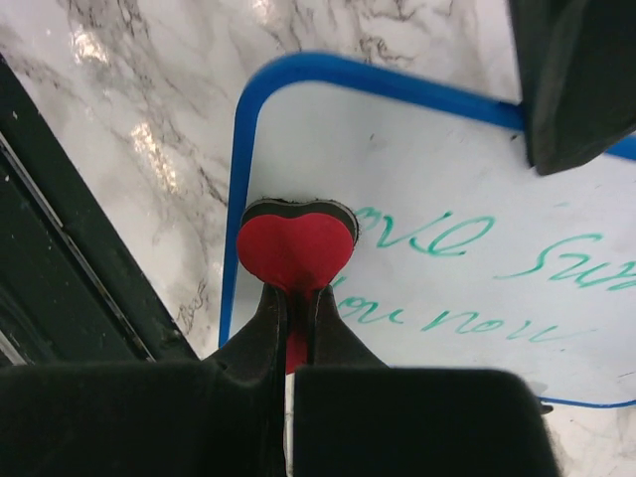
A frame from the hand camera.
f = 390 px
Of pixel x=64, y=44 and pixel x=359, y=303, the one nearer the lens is pixel x=359, y=303.
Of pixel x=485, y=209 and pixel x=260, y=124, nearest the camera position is pixel x=260, y=124.
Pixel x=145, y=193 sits 0.245 meters from the camera.
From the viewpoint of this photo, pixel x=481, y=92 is 0.257 meters away.
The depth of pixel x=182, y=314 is 0.265 meters.
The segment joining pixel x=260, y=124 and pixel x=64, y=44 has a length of 0.194 meters.
